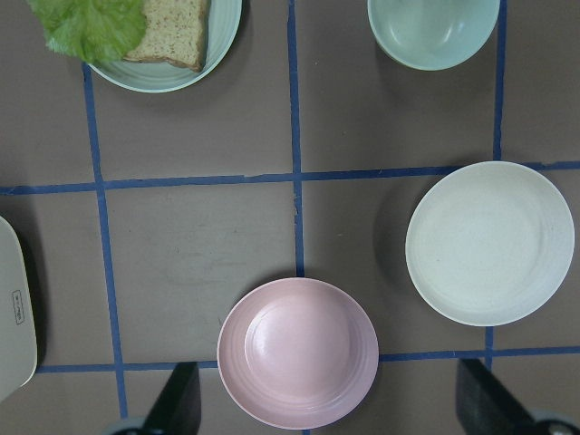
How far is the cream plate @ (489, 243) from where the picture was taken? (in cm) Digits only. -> 51.8
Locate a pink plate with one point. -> (298, 352)
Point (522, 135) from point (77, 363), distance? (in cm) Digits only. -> 63.6
